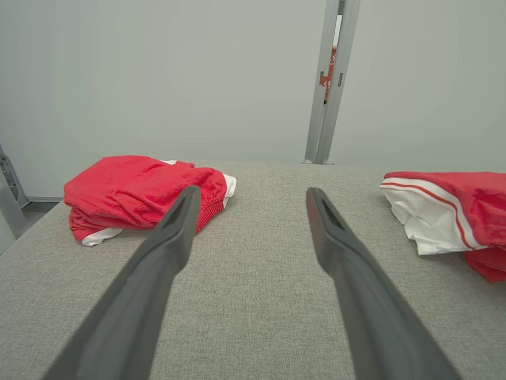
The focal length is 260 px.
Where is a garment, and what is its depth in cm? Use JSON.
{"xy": [122, 194], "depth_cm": 29.1}
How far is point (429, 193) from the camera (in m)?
0.27
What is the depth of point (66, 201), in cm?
28.1
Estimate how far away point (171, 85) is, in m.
0.71
